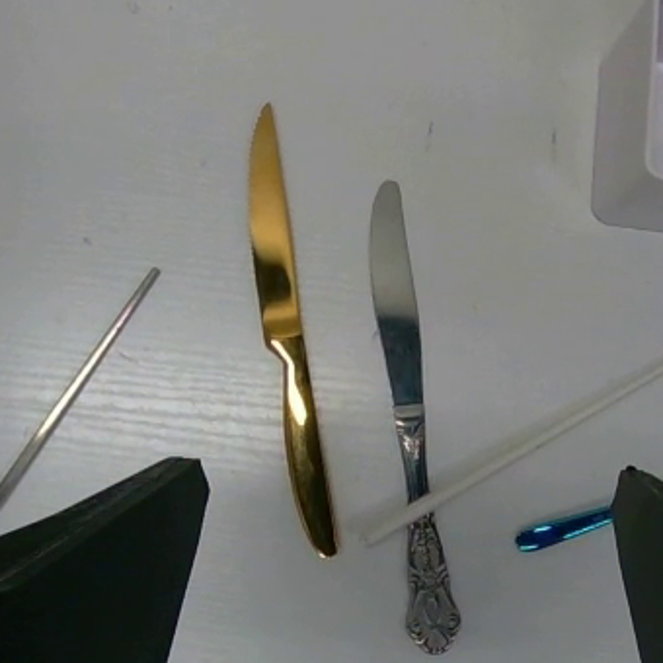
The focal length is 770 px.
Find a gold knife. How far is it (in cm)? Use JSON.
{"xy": [268, 195], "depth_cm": 36.6}
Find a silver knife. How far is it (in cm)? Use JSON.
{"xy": [431, 619], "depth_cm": 36.6}
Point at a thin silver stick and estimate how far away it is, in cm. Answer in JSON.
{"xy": [77, 385], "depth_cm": 34.9}
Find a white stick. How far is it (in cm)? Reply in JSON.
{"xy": [545, 429], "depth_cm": 38.2}
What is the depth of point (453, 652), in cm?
36.9
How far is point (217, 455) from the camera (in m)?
0.358
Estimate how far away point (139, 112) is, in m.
0.361
